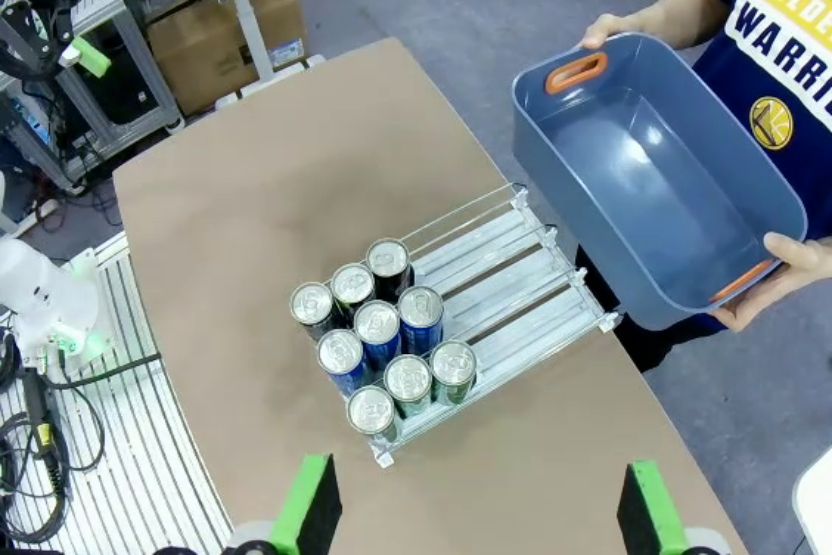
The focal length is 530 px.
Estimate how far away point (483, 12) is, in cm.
209.7
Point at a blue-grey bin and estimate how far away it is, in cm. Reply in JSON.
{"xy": [664, 185], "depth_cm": 56.5}
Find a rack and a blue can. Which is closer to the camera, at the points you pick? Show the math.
Rack: at (517, 298), depth ≈ 75.1 cm
Blue can: at (342, 357), depth ≈ 57.0 cm
Compare the depths: 57.0 < 75.1
Answer: blue can
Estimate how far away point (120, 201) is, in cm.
77.3
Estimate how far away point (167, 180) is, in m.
0.79
